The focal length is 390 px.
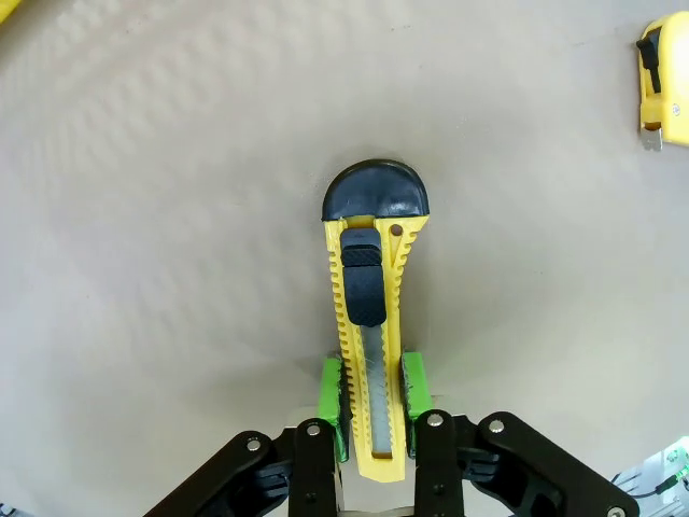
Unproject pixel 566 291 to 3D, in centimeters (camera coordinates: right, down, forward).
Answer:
(9.2, 1.2, 14.1)

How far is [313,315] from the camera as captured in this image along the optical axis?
0.510 ft

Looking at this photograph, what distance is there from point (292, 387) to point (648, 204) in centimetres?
17.5

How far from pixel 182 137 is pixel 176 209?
3.0 centimetres

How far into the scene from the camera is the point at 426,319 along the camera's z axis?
151 mm

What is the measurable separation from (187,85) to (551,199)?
0.147 meters

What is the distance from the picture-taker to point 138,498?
8.45 inches

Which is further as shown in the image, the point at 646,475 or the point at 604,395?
the point at 646,475

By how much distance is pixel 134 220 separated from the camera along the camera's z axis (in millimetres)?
152

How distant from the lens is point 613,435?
6.28 inches

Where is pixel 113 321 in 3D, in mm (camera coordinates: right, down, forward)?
(-114, 29, 169)

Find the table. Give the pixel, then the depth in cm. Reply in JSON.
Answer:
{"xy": [163, 215], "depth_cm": 15.0}

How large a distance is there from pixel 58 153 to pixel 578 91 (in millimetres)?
228

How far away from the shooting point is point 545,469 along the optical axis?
0.077 meters

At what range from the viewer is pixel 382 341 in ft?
0.436

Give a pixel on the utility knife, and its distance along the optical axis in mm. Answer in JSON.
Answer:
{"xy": [371, 324], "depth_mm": 129}

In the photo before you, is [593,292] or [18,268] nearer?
[593,292]

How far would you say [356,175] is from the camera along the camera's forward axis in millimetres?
128

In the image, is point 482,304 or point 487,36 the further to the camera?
point 482,304
